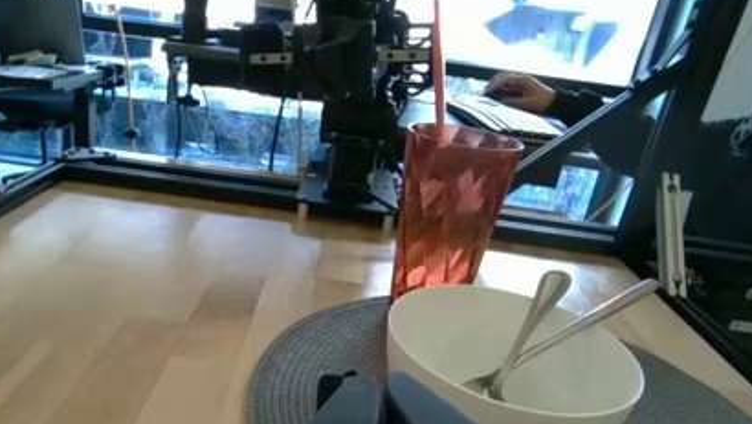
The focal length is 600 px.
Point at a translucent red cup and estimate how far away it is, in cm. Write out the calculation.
Location: (459, 166)
Edges: (401, 209), (496, 219)
Size in the image = √((496 − 401)² + (219 − 209)²) = 96 px
True size ≈ 7.7 cm
Distance from the camera = focal length × true size ÷ size in the image = 600 × 7.7 ÷ 96 = 48.1 cm
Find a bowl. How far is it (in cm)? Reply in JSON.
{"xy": [573, 390], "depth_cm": 39.5}
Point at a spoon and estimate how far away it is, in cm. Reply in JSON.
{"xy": [552, 287], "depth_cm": 40.5}
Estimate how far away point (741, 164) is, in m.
0.67
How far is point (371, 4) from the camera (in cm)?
59.5
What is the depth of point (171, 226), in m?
0.64
